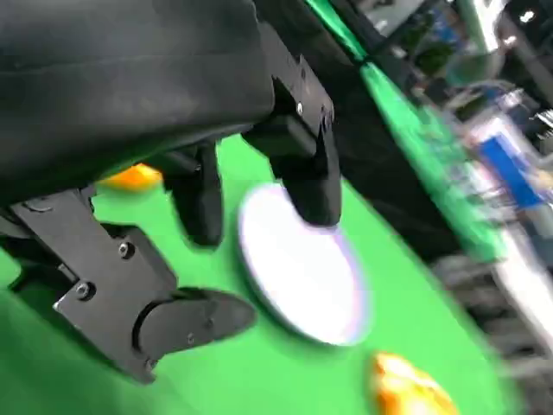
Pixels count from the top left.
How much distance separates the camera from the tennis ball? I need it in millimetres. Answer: No tennis ball visible
The point at x=171, y=391 — depth? I need it in millimetres. Answer: 221 mm
Find the round pale lilac plate. Give the pixel, then the depth in millimetres. Answer: x=302, y=269, 385 mm
ok so the point at x=151, y=389 and the point at x=328, y=264, which one is further away from the camera in this shot Answer: The point at x=328, y=264
